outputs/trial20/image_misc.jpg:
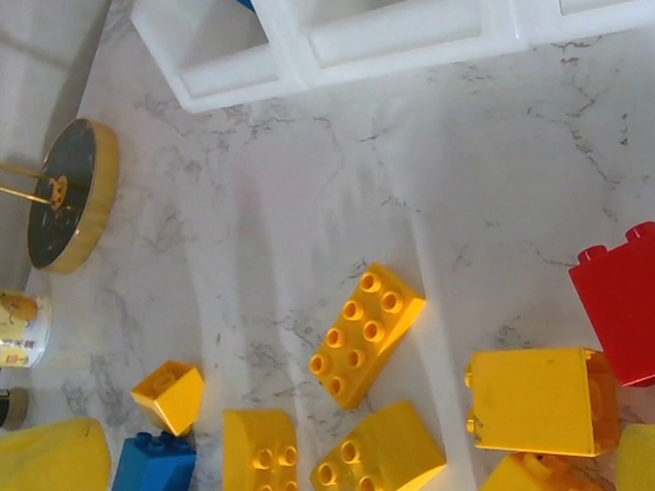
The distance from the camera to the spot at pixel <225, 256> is 34.2 cm.
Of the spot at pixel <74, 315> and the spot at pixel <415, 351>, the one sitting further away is the spot at pixel <74, 315>.
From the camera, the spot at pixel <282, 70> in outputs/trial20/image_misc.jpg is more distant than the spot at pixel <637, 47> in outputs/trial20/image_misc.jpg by 8.8 cm.
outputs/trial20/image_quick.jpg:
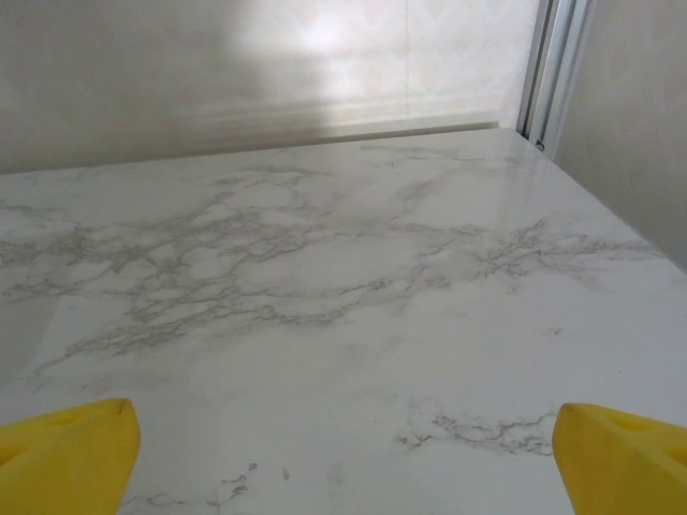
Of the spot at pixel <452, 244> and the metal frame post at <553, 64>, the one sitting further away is the metal frame post at <553, 64>.
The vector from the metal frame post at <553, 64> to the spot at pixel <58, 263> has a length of 49.3 cm.
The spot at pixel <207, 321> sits 25.3 cm from the camera.
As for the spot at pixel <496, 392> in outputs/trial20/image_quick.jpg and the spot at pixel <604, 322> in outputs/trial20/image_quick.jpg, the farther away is the spot at pixel <604, 322> in outputs/trial20/image_quick.jpg.
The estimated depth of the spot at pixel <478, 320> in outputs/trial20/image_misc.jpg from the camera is 21.1 cm.
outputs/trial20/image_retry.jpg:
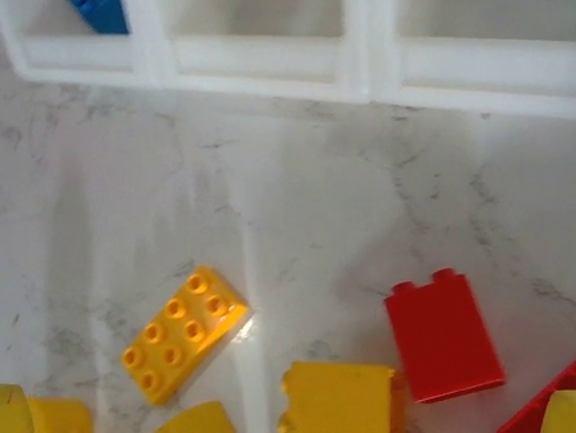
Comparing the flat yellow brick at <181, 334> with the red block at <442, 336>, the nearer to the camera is the red block.
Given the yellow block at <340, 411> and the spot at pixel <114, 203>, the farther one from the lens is the spot at pixel <114, 203>.
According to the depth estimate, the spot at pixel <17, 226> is 33.3 cm from the camera.
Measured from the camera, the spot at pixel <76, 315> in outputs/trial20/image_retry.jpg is 29.1 cm away.
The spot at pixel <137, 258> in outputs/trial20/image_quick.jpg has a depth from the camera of 30.6 cm.
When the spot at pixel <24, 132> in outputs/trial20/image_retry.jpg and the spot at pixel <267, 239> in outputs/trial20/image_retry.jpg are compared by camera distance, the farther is the spot at pixel <24, 132> in outputs/trial20/image_retry.jpg.
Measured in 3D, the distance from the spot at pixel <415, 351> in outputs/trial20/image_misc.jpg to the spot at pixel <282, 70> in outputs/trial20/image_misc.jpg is 16.2 cm.
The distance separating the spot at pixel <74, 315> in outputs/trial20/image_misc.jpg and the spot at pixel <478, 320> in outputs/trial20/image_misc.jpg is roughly 39.9 cm.
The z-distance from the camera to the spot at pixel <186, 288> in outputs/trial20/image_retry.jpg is 25.3 cm.
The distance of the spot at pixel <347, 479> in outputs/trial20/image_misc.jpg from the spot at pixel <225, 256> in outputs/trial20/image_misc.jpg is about 17.4 cm.
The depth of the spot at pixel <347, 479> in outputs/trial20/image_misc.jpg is 21.5 cm.
